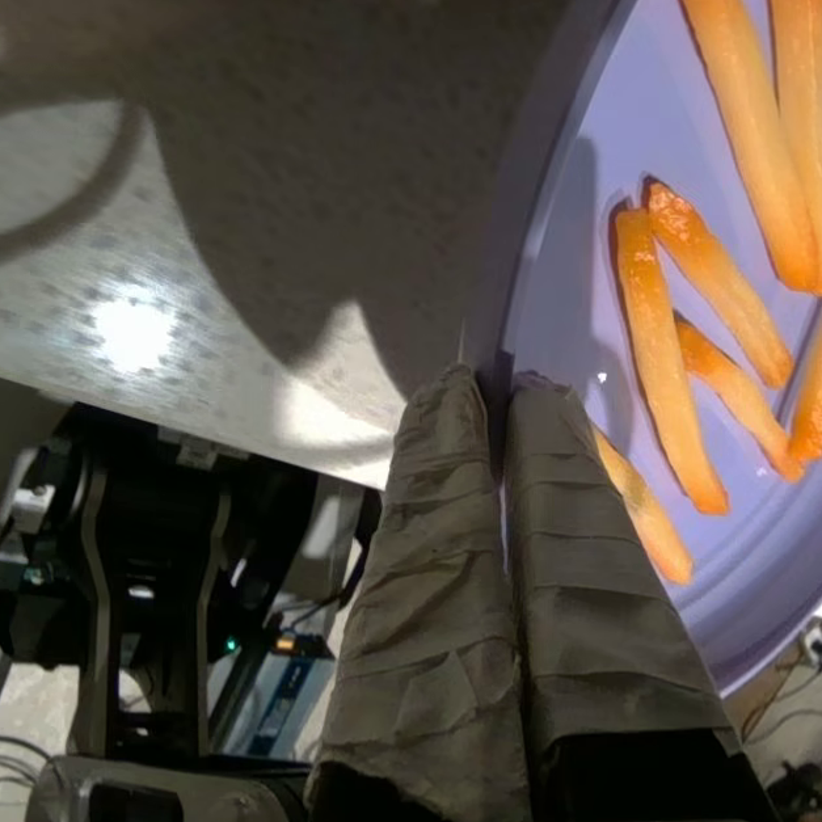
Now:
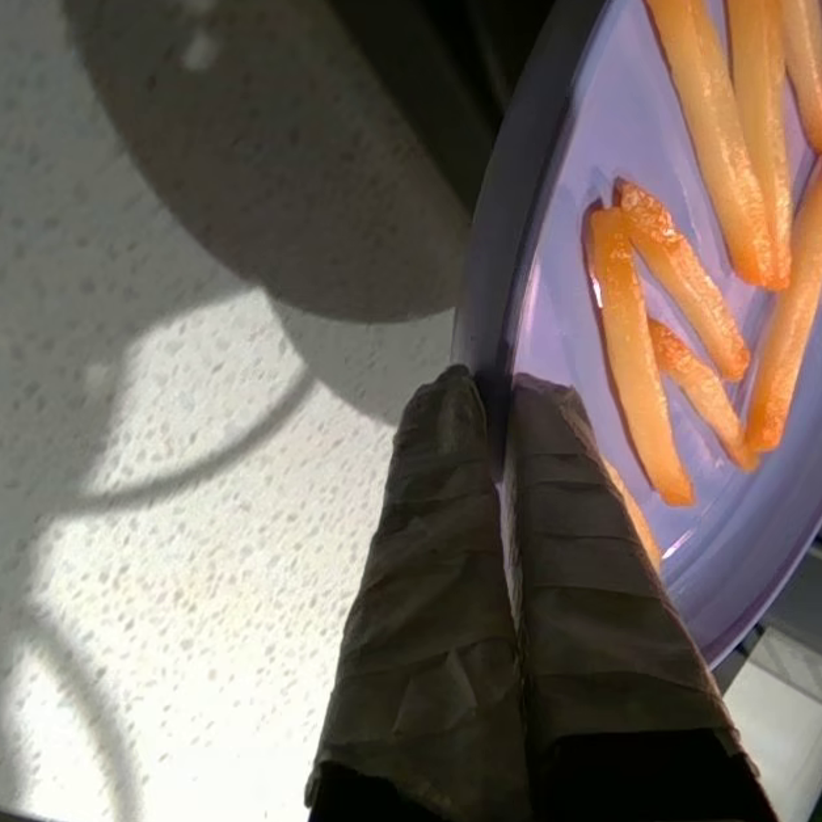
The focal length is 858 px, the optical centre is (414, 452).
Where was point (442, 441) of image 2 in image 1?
on the gripper
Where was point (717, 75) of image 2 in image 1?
moved
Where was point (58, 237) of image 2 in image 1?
out of view
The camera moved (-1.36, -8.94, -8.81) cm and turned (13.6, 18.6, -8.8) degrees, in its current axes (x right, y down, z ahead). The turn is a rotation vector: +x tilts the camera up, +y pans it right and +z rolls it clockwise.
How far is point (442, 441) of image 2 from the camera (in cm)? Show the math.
Same point in image 1: it moves with the camera, so can't triangulate
Depth by eye ≈ 11.3 cm
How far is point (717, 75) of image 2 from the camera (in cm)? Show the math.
Same point in image 1: it moved, so can't triangulate
Depth by eye ≈ 16.3 cm
